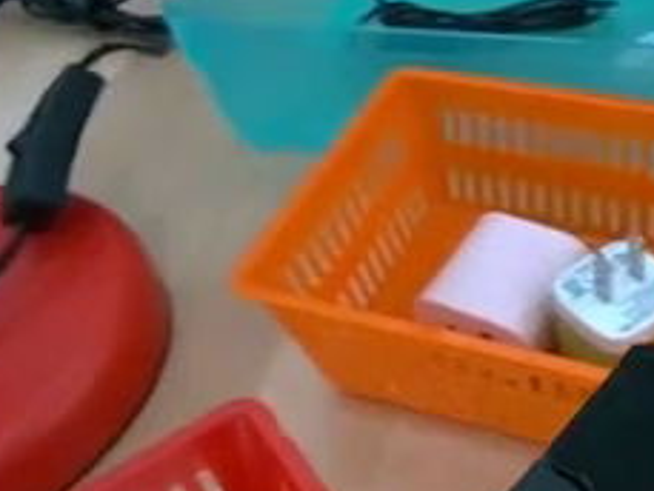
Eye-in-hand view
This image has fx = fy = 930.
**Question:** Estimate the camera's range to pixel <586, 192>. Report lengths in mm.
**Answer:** Its depth is about 316 millimetres.

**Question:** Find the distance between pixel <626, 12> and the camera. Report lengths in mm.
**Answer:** Pixel <626, 12> sits about 433 millimetres away.

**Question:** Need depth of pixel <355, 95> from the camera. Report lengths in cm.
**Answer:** Estimated at 36.7 centimetres.

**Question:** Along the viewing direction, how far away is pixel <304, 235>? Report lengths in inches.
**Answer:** It's about 11.4 inches away.

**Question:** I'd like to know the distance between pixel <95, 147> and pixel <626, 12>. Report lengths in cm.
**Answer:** Just about 25.2 centimetres.

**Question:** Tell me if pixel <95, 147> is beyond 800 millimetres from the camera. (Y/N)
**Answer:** N

